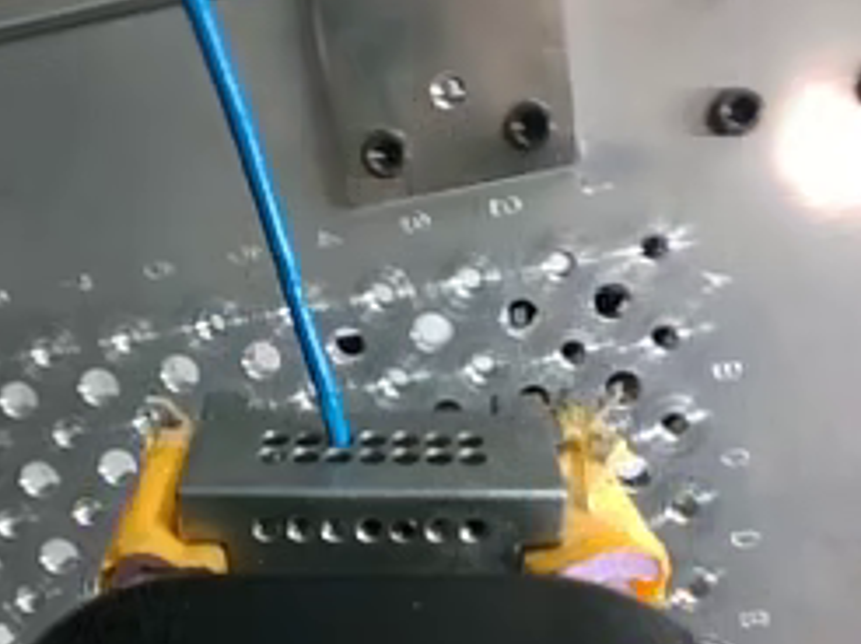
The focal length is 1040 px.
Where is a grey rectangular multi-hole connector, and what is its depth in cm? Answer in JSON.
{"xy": [439, 495], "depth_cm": 11.5}
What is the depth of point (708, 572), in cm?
24.8
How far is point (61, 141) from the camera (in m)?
0.238
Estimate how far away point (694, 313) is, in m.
0.234
